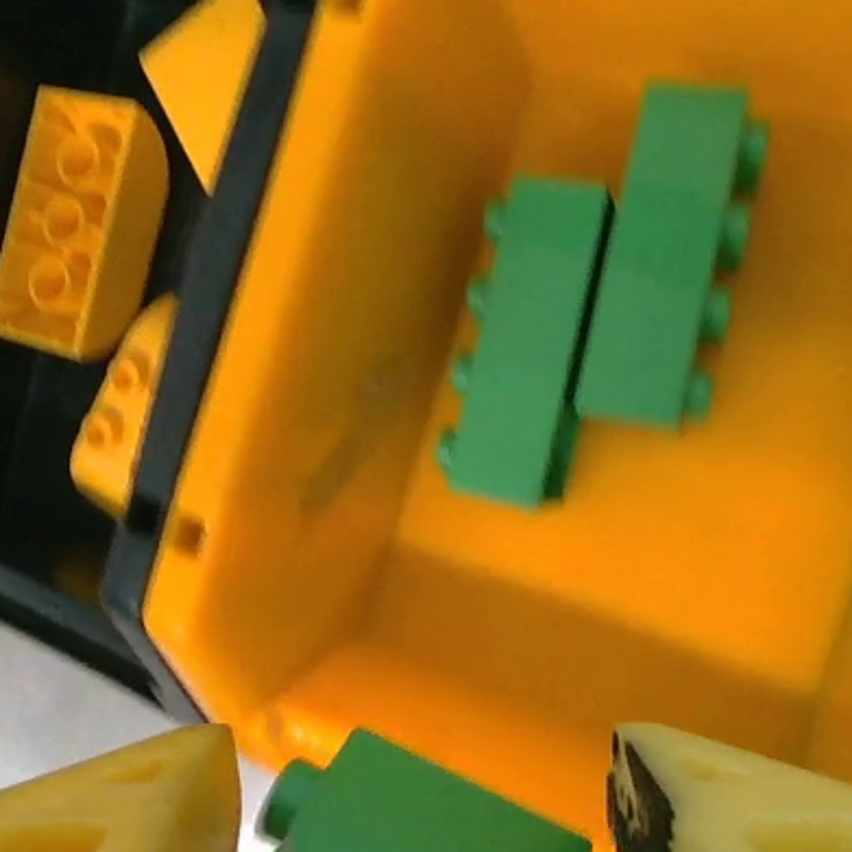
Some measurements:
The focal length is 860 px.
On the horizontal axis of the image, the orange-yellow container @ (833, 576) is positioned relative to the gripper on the right.
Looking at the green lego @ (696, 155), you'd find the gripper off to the left in this shot.
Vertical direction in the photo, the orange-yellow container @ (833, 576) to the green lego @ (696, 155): up.
